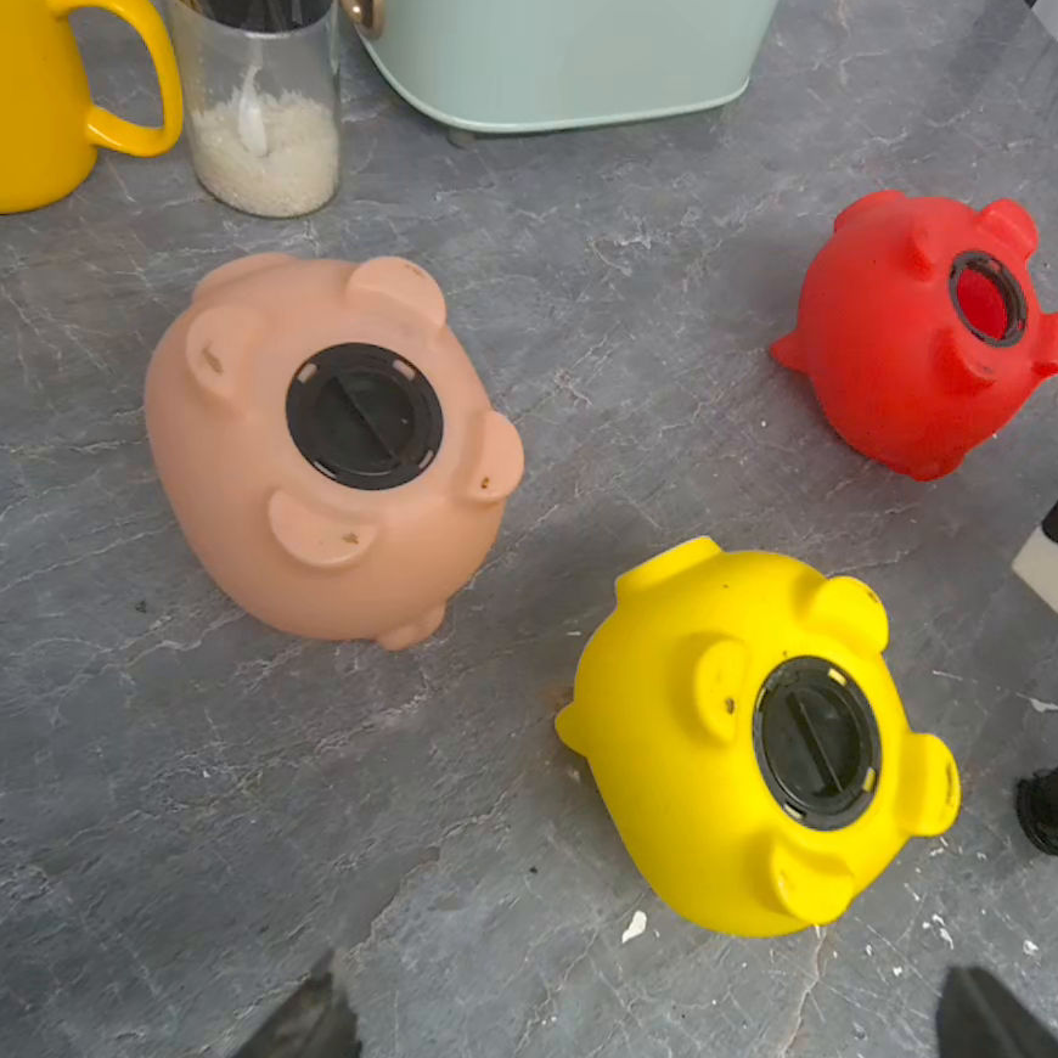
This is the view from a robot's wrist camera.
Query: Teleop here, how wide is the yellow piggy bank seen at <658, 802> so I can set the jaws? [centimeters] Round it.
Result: My estimate is 10 centimeters.
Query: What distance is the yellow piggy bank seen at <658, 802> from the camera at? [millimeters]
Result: The depth is 232 millimeters.
